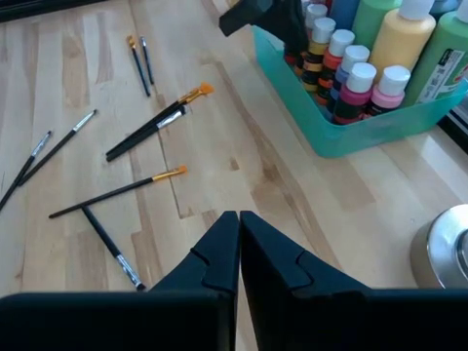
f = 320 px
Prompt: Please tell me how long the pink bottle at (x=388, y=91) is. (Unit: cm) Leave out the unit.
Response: 5.3

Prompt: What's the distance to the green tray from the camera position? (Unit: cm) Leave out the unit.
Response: 36.2

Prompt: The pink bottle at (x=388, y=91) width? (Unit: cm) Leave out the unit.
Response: 3.2

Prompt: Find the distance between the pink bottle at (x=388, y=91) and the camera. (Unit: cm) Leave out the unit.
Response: 33.4

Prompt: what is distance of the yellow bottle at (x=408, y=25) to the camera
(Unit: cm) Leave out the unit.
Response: 31.6

